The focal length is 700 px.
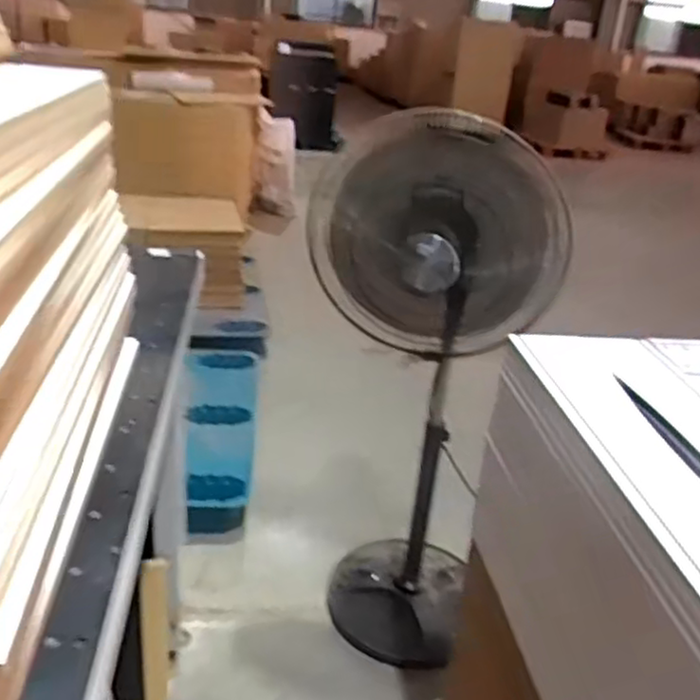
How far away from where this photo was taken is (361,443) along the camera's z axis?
2856mm

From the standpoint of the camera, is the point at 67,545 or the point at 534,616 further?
the point at 534,616

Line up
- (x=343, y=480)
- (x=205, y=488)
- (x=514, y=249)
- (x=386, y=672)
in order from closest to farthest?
(x=514, y=249)
(x=386, y=672)
(x=205, y=488)
(x=343, y=480)

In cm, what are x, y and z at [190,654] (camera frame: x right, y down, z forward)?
(-37.1, 70.7, 162.4)

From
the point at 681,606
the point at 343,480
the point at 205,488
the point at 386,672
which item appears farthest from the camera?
the point at 343,480

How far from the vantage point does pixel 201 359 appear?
2.53m

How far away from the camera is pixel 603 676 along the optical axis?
2.575 ft

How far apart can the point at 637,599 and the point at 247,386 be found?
192.1 centimetres

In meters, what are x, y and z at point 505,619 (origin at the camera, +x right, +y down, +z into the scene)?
(0.236, 0.410, 1.065)

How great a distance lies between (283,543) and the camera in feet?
6.45

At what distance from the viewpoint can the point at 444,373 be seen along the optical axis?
60.94 inches

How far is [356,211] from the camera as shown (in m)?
1.29

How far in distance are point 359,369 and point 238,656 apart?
1408mm

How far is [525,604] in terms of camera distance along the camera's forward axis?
3.228 feet

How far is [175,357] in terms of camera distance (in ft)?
3.53

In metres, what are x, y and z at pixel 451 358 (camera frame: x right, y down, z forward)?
(0.220, 0.017, 1.513)

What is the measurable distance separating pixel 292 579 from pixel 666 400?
1263 mm

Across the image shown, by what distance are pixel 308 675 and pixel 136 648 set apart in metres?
0.41

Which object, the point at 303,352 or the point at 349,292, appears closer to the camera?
the point at 349,292

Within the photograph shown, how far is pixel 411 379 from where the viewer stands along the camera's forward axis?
2721 mm

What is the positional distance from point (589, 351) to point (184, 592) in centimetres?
131.4

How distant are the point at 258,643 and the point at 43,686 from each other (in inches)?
48.39

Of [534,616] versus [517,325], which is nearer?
[534,616]
